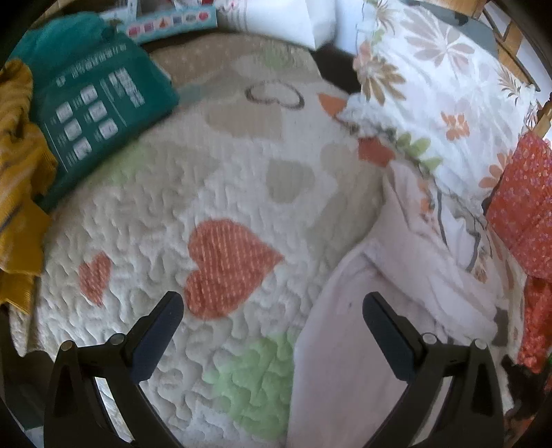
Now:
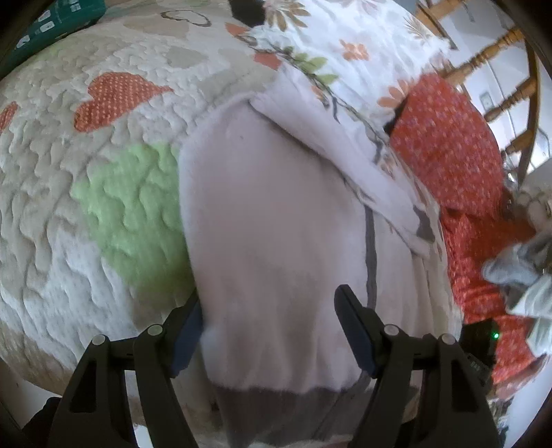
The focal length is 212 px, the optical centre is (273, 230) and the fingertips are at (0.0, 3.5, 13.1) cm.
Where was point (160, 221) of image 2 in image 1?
[277, 401]
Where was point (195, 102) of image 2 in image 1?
[307, 266]
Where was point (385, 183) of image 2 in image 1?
[471, 309]
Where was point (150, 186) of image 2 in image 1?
[270, 375]
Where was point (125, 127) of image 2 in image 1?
[242, 321]
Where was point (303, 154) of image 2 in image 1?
[403, 301]
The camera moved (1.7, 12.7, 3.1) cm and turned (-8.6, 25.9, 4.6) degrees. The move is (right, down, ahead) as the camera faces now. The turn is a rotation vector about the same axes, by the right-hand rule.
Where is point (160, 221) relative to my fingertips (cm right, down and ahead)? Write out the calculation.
Match in image 1: (277, 401)
Lens distortion: too large to triangulate
Depth by eye ≈ 11.2 cm
Right of the camera ≈ -6.6 cm
Down from the camera ≈ -0.5 cm
Offset = (right, down, depth) - fingertips = (-6.6, -0.5, 11.2) - (0.0, 3.5, 13.1) = (-6.6, -4.0, -1.9) cm
Between the fingers? no
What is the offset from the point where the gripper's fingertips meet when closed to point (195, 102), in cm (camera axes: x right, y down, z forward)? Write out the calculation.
Match in image 1: (307, 266)
Lens distortion: too large to triangulate
Depth by eye ≈ 16.6 cm
Right of the camera ≈ -7.4 cm
Down from the camera ≈ -12.3 cm
Offset = (right, down, depth) - fingertips = (-7.4, -12.3, 16.6) - (0.0, 3.5, 13.1) = (-7.4, -15.8, 3.5) cm
Between the fingers? no
